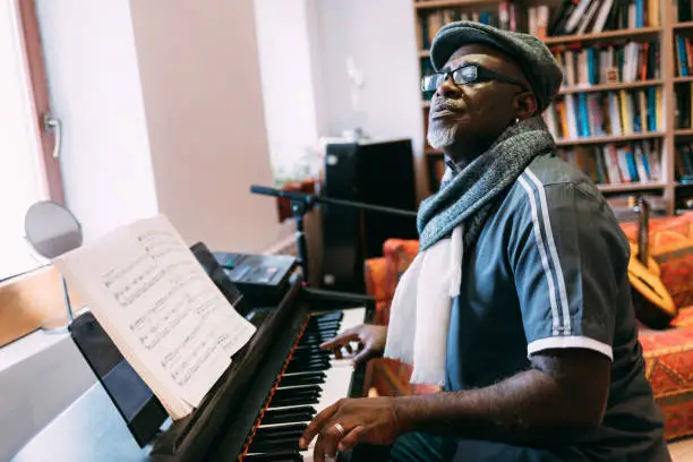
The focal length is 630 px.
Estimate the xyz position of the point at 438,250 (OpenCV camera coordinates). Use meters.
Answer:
(0.18, 0.04, 1.19)

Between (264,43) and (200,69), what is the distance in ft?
6.19

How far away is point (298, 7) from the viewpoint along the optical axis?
3893mm

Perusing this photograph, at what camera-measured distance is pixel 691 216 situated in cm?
261

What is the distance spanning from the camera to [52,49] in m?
1.83

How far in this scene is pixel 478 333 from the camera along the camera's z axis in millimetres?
1113

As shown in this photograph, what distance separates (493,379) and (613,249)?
1.05 feet

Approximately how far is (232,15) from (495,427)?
2.00m

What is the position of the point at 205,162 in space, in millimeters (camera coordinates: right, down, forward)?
(-488, -237, 2168)

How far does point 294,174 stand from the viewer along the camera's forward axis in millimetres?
3881

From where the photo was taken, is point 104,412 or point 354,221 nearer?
point 104,412

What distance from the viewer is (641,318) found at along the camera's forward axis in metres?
2.48

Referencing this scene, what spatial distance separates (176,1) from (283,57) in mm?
1996

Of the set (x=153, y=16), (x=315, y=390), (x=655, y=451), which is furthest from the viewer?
(x=153, y=16)

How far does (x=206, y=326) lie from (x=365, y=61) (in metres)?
3.29

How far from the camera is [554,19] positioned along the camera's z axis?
385 centimetres

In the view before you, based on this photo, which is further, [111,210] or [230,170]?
[230,170]

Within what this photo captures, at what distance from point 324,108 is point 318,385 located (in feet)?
10.2

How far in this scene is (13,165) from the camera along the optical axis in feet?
5.74

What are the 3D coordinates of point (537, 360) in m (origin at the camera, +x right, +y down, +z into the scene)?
(0.28, 0.19, 0.91)

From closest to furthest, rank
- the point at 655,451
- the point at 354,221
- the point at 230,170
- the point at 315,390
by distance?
the point at 655,451, the point at 315,390, the point at 230,170, the point at 354,221

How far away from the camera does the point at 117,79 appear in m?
1.81
